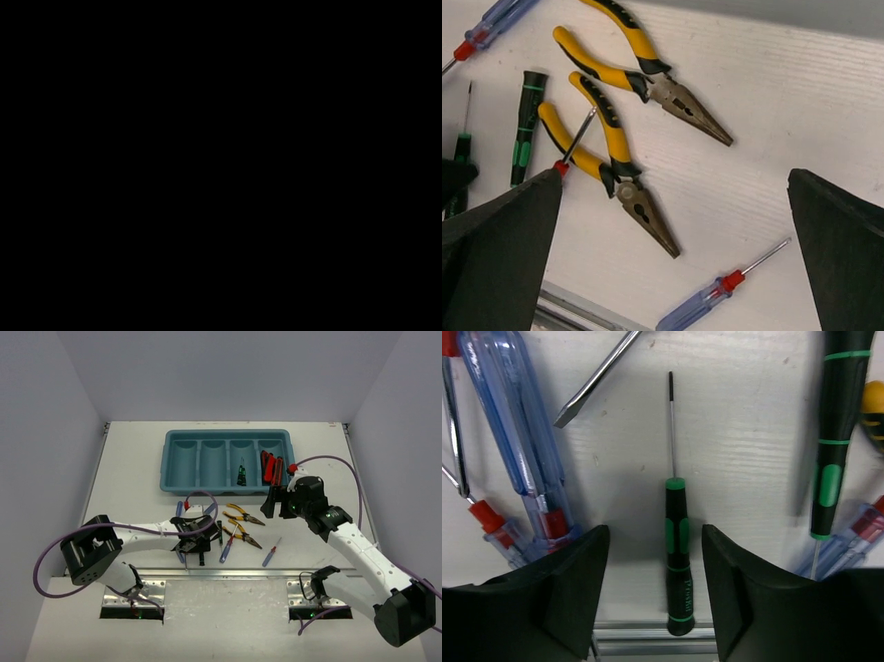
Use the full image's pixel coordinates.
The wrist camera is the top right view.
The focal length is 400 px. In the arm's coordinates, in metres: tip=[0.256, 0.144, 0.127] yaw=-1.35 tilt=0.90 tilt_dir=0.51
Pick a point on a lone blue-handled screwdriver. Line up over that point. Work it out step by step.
Lone blue-handled screwdriver: pixel (703, 301)
Going straight down, the gripper lands at: (741, 152)
Error right in the image: about -0.027 m
Error up in the image: about -0.108 m
Image right, in the arm's axes = (cos(yaw), sin(yaw)) = (cos(-1.35), sin(-1.35)) = (0.219, -0.976)
Image up, in the arm's axes = (-sin(yaw), cos(yaw)) = (0.976, 0.219)
Move = error right * image right + error up * image up = -0.027 * (0.219, -0.976) + (-0.108) * (0.976, 0.219) = (-0.111, 0.003) m
Target = tip + move = (0.256, 0.144) + (-0.111, 0.003) = (0.145, 0.147) m
Distance to move = sqrt((-0.111)^2 + 0.003^2) = 0.111 m
Already lined up (within 0.02 m)? 0.111 >= 0.02, so no
